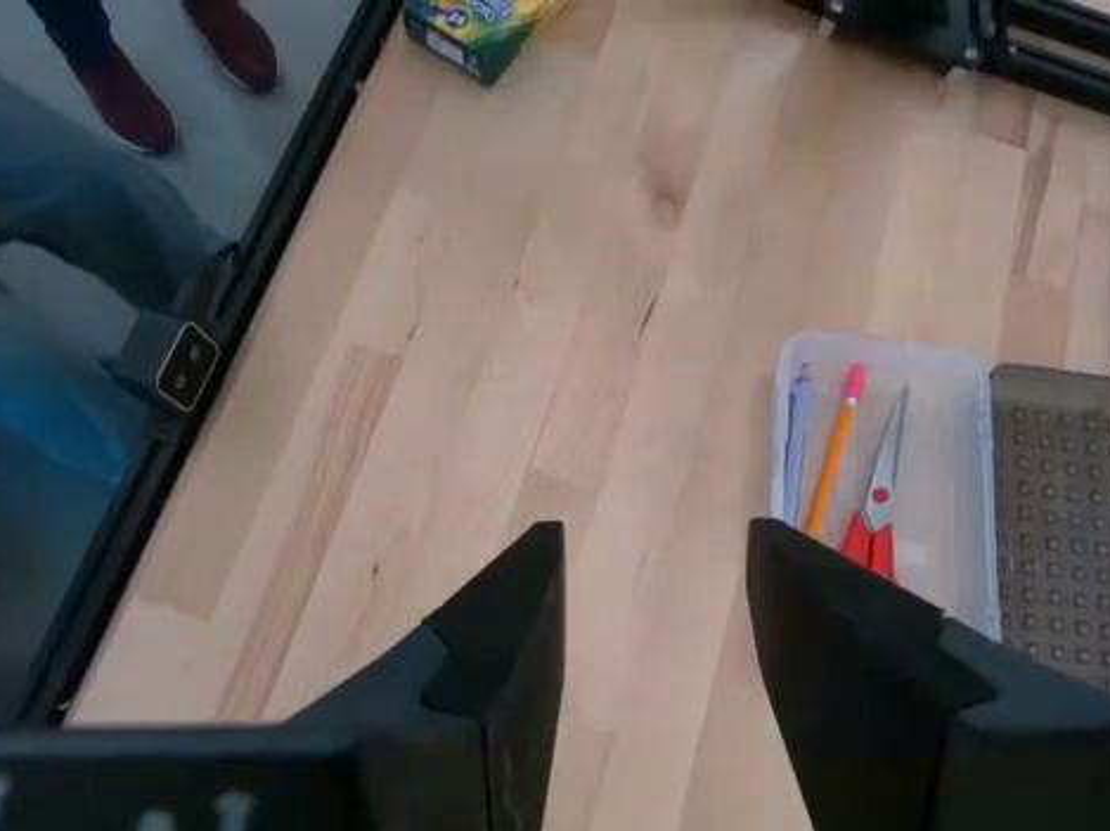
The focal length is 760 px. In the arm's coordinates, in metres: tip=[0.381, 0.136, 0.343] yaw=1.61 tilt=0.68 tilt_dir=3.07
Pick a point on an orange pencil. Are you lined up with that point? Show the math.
Orange pencil: at (831, 462)
Spot straight below the gripper: (550, 648)
Gap right in the image ≈ 0.179 m
Gap up in the image ≈ 0.116 m
Image right, in the arm's axes = (cos(yaw), sin(yaw)) = (cos(1.61), sin(1.61)) = (-0.039, 0.999)
Image up, in the arm's axes = (-sin(yaw), cos(yaw)) = (-0.999, -0.039)
Move = gap right × image right + gap up × image up = 0.179 × (-0.039, 0.999) + 0.116 × (-0.999, -0.039) = (-0.123, 0.174) m
Target = tip + move = (0.381, 0.136) + (-0.123, 0.174) = (0.258, 0.310) m
Distance to move = √((-0.123)² + 0.174²) = 0.213 m
Lined up (within 0.02 m)? 0.213 ≥ 0.02, so no
